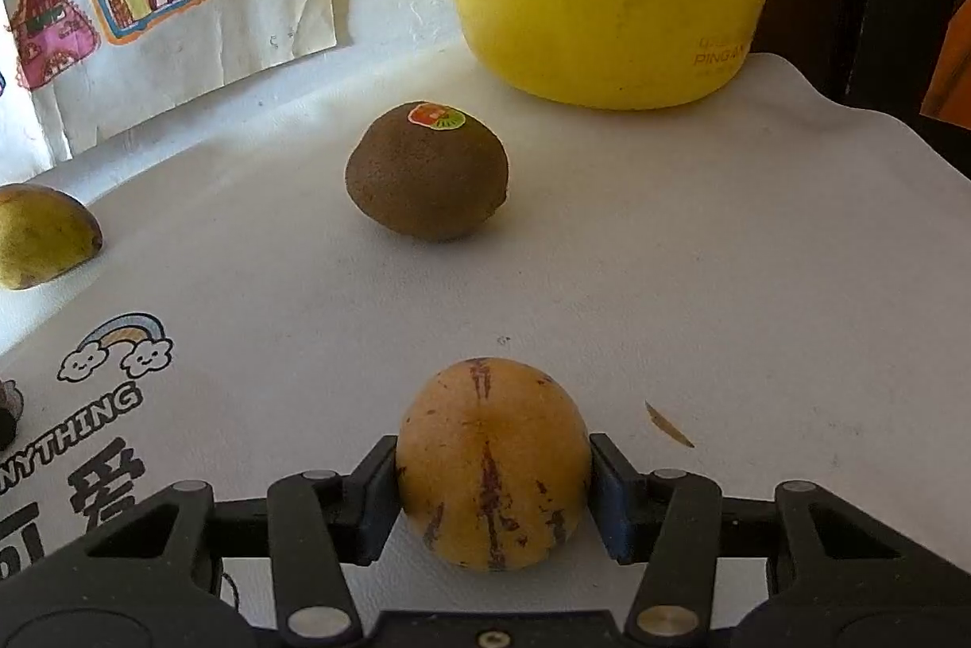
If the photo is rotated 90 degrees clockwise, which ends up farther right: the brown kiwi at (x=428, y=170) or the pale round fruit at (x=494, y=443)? the brown kiwi
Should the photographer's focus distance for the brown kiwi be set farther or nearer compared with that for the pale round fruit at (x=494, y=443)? farther
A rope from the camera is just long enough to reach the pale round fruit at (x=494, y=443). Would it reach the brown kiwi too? no
